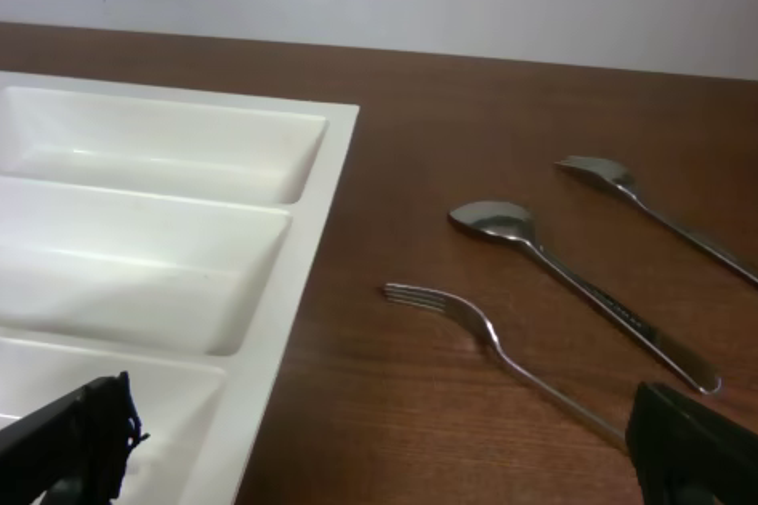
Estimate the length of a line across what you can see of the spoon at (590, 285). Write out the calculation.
Actual size ≈ 17.7 cm
Endpoints: (470, 203), (716, 371)
Size in pixels = √((716 − 470)² + (371 − 203)²) = 298 px
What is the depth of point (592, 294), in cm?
31.7
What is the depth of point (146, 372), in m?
0.23
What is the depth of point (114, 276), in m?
0.31
